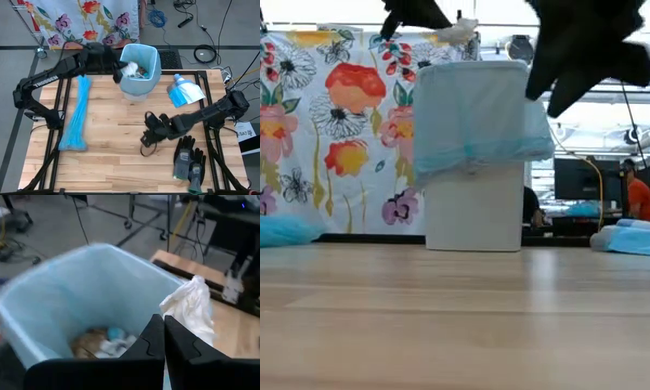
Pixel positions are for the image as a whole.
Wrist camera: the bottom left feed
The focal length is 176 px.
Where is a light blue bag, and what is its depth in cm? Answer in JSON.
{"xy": [83, 287], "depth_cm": 30.0}
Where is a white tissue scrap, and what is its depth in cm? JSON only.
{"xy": [191, 305], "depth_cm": 12.9}
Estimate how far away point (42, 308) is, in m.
0.250
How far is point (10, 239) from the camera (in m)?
2.121
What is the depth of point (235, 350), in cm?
50.6
